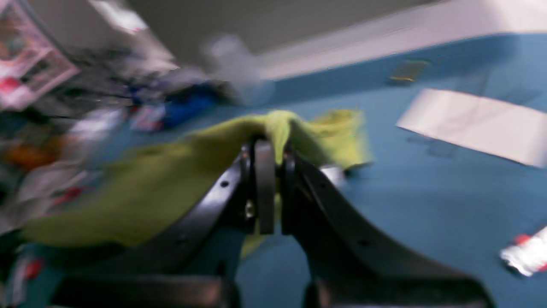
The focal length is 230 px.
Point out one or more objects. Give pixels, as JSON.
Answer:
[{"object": "t-shirt", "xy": [149, 188]}]

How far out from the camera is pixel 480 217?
0.774 feet

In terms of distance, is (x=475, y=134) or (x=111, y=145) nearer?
(x=475, y=134)

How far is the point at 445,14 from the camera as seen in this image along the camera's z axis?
0.391 meters

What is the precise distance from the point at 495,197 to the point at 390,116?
15.2cm

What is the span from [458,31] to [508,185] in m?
0.262

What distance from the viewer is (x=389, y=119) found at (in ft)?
1.094

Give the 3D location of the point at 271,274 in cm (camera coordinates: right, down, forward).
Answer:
(-0.3, 15.2, 29.5)

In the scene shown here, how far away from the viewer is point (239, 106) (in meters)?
0.501

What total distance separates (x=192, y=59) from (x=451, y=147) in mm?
657

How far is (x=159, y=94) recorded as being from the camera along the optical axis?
24.98 inches

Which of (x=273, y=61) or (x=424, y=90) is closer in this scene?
(x=424, y=90)

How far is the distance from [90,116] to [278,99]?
0.668 metres

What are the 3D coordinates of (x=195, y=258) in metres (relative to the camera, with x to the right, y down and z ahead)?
(-0.019, 0.025, 0.055)

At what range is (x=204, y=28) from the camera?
22.91 inches

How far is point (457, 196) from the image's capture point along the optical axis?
25.4cm

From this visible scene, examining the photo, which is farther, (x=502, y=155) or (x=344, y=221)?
(x=502, y=155)

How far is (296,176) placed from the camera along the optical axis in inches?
3.61
